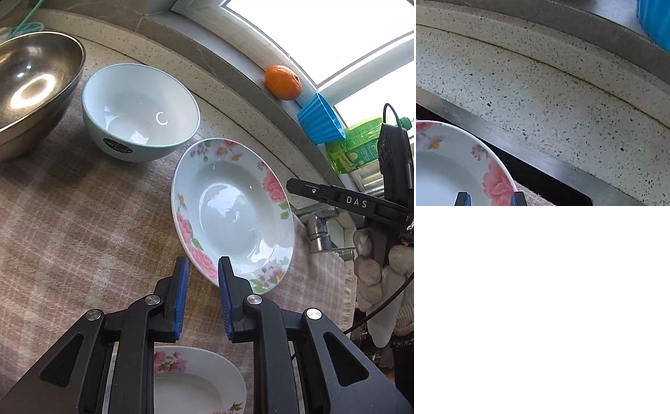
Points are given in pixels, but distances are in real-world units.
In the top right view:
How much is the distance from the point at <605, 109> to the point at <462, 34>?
20.8 centimeters
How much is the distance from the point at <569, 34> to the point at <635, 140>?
13.0 centimeters
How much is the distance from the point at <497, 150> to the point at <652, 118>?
18.0 centimeters
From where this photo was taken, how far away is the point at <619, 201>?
19.5 centimeters
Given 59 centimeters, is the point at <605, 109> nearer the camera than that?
Yes
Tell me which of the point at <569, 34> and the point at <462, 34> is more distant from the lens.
The point at <462, 34>
